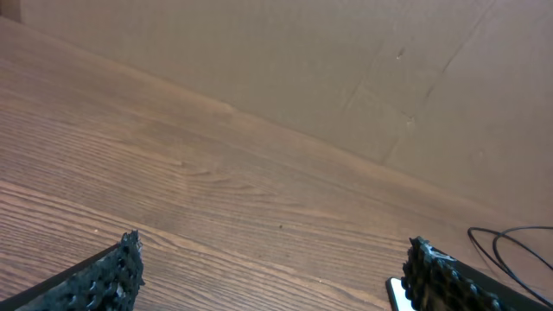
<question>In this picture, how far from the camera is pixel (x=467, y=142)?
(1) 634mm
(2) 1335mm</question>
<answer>(1) 634mm</answer>
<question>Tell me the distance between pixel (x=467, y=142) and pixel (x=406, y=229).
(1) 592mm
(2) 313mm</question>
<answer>(2) 313mm</answer>
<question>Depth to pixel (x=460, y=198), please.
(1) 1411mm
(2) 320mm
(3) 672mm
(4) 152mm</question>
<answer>(3) 672mm</answer>
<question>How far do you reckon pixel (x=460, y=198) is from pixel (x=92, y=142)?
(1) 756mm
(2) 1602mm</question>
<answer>(1) 756mm</answer>
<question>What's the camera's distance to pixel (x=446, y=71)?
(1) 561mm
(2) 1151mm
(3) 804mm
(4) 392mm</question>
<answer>(1) 561mm</answer>
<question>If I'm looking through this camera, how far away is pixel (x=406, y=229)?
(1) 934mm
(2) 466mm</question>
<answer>(2) 466mm</answer>
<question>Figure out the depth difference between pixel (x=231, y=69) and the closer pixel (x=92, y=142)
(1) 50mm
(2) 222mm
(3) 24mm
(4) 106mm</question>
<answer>(2) 222mm</answer>
